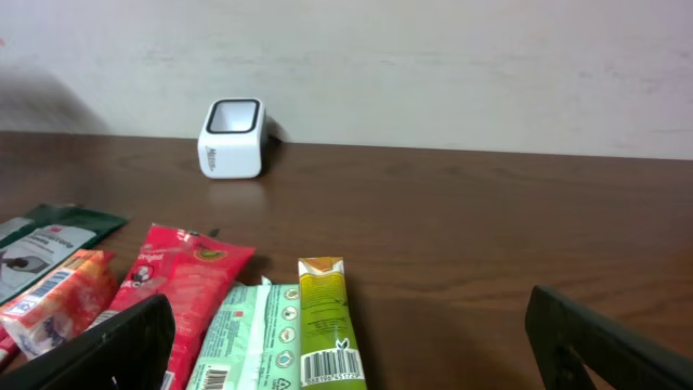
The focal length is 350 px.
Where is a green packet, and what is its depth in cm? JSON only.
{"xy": [249, 353], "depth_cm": 24.7}
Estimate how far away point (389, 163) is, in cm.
56.2
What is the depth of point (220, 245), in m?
0.332
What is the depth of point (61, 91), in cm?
64.5
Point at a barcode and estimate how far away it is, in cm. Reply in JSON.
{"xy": [330, 364], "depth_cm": 19.9}
